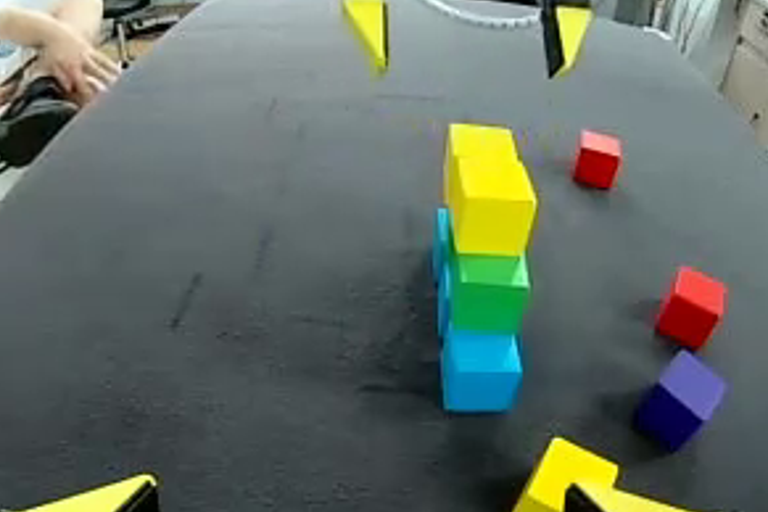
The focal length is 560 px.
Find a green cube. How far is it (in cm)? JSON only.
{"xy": [486, 283], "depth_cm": 22.3}
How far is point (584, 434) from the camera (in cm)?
24.0
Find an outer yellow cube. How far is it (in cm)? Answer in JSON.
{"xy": [563, 463], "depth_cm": 19.8}
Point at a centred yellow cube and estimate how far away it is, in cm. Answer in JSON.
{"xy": [494, 204], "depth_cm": 21.9}
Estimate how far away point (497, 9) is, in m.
0.694
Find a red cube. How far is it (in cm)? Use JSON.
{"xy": [692, 310], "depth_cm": 26.4}
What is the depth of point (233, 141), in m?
0.413
